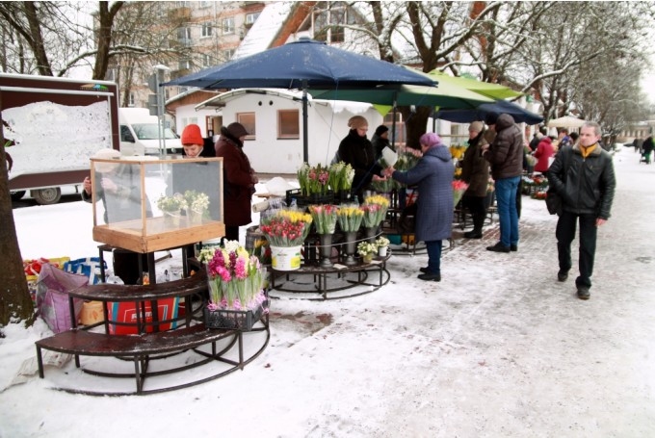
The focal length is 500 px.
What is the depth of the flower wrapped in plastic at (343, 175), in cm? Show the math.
Endpoints: (341, 161), (341, 190)
Physical size ≈ 33.8 cm
Size in the image = 190 - 161 = 29 px
Distance = focal length * physical size / size in the image = 500 * 33.8 / 29 = 582.8 cm
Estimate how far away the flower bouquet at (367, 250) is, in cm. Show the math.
Endpoints: (367, 241), (367, 263)
Physical size ≈ 23.8 cm
Size in the image = 263 - 241 = 22 px
Distance = focal length * physical size / size in the image = 500 * 23.8 / 22 = 540.9 cm
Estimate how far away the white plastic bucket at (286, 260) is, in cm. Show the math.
Endpoints: (271, 256), (302, 256)
Physical size ≈ 30.3 cm
Size in the image = 302 - 271 = 31 px
Distance = focal length * physical size / size in the image = 500 * 30.3 / 31 = 488.7 cm
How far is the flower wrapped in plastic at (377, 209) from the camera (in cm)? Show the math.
Endpoints: (375, 194), (375, 227)
Physical size ≈ 36.5 cm
Size in the image = 227 - 194 = 33 px
Distance = focal length * physical size / size in the image = 500 * 36.5 / 33 = 553.0 cm
